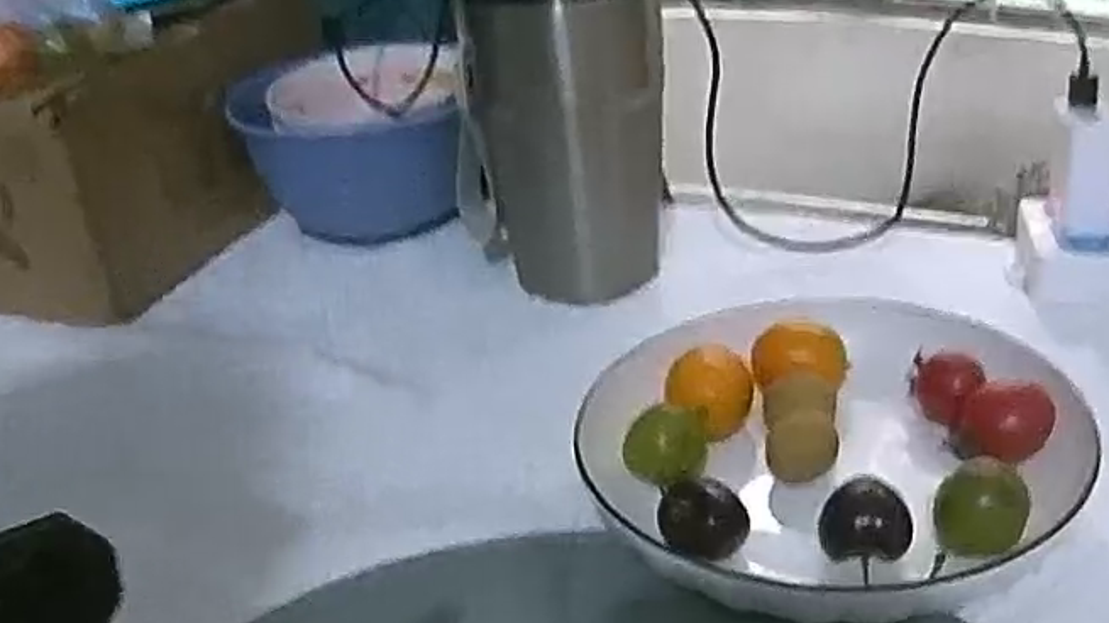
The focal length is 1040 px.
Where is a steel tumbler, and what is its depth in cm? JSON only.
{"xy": [562, 122], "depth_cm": 44.0}
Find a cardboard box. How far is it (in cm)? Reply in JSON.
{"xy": [63, 181], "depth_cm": 44.1}
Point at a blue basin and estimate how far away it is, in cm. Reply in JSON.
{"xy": [351, 173], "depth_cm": 51.0}
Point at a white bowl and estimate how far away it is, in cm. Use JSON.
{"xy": [1053, 503], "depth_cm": 32.3}
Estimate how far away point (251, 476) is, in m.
0.39
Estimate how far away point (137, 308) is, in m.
0.51
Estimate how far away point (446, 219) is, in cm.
57.3
